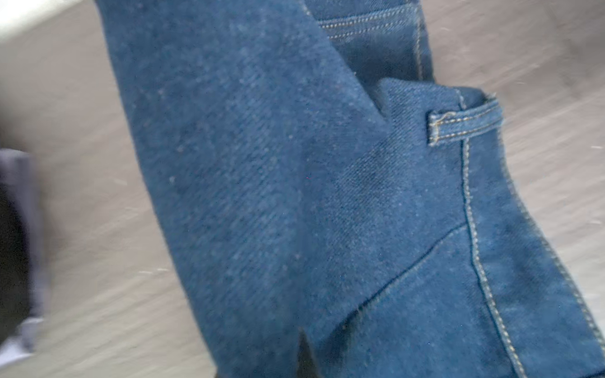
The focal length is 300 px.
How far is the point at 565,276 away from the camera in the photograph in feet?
0.556

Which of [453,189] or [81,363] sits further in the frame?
[81,363]

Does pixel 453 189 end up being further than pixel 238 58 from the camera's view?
Yes

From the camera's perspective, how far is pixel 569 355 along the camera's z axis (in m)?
0.164

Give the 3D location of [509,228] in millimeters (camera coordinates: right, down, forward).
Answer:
(104, 18, 173)

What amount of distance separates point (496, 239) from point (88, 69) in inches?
12.28

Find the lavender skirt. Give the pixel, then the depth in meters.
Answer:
(20, 195), 0.216 meters

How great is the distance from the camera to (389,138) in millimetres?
134

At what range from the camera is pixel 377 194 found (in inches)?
5.39

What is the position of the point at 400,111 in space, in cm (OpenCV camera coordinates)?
(4.1, -3.2, 13.5)

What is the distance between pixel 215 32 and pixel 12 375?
307mm

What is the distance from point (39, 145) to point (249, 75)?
26.5 cm

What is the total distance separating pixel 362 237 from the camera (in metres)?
0.136

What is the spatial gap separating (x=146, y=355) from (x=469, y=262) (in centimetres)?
21.9

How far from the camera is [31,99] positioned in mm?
230

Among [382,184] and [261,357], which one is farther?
[382,184]

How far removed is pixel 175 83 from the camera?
61mm

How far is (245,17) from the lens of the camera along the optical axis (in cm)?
6.8
